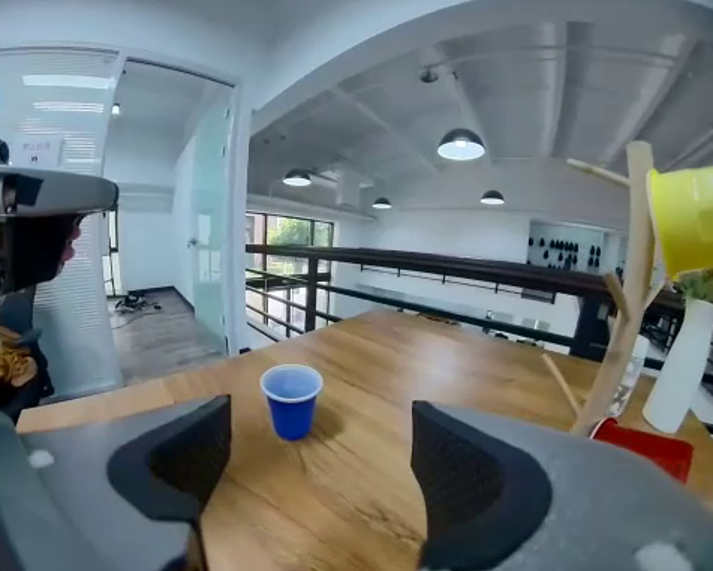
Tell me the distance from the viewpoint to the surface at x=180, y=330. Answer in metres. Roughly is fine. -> 2.06
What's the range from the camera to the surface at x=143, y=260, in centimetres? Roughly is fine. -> 300
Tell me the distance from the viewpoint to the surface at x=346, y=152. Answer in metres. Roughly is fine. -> 4.94
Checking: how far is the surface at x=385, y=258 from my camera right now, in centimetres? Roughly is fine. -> 105
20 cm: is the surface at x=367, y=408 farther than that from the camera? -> Yes.
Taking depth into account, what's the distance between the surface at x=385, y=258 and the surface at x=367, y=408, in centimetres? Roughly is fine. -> 80
